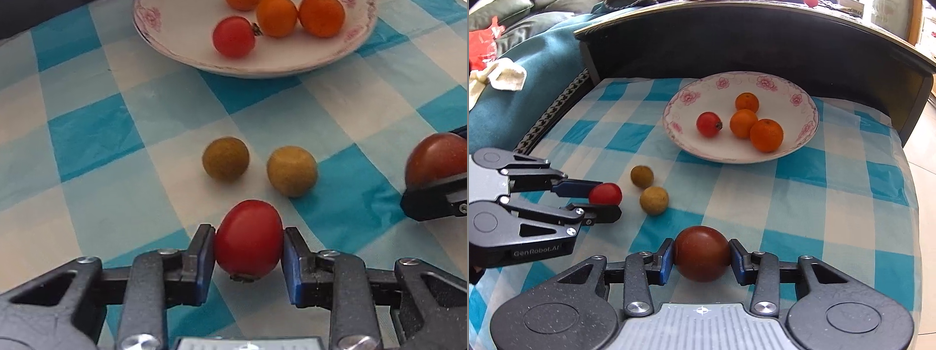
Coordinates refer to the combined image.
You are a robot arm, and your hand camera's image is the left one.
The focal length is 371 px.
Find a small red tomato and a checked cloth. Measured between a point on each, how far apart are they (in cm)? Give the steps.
Small red tomato: pixel (248, 238), depth ≈ 13.8 cm
Checked cloth: pixel (86, 146), depth ≈ 21.3 cm
Difference in the image plane ≈ 10.6 cm
Depth difference = 21.3 - 13.8 = 7.5 cm
Straight-line distance = √(difference in the image plane² + depth difference²) = √(10.6² + 7.5²) = 13.0 cm
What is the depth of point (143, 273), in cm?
9.1
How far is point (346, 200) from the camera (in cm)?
19.3
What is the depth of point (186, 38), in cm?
25.9
